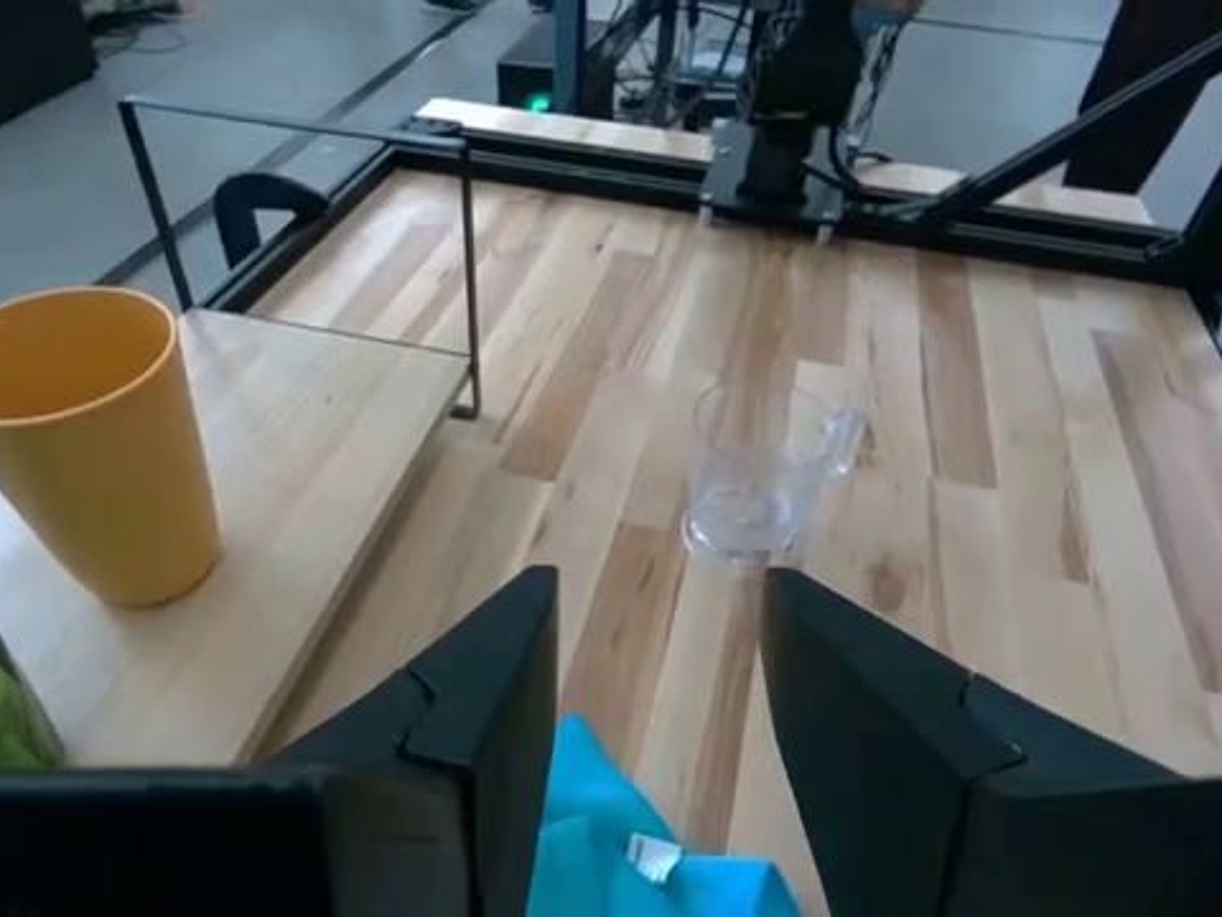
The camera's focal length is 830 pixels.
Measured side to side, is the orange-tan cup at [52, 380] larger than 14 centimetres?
No.
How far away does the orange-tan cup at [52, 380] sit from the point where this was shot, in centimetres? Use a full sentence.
The range from the camera to the orange-tan cup at [52, 380] is 33.6 centimetres.
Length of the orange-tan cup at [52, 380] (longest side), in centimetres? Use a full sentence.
The longest measurement of the orange-tan cup at [52, 380] is around 13.2 centimetres.
